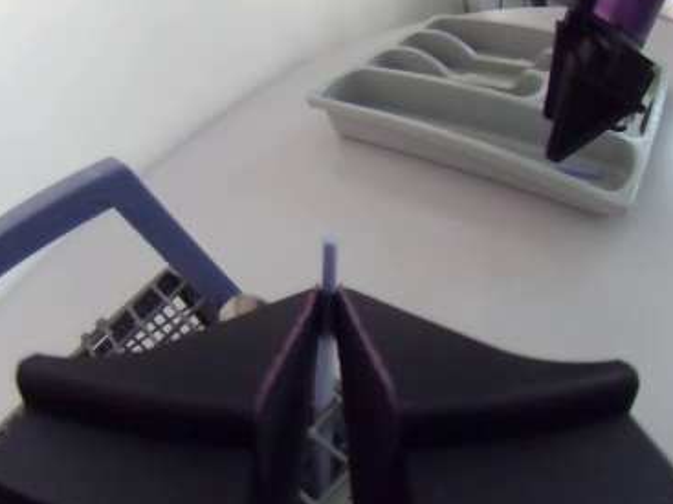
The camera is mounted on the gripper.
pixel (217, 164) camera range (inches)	20.7
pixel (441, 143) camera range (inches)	13.8
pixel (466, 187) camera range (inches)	14.1
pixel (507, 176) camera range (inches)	13.0
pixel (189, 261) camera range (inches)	4.9
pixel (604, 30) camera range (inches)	7.1
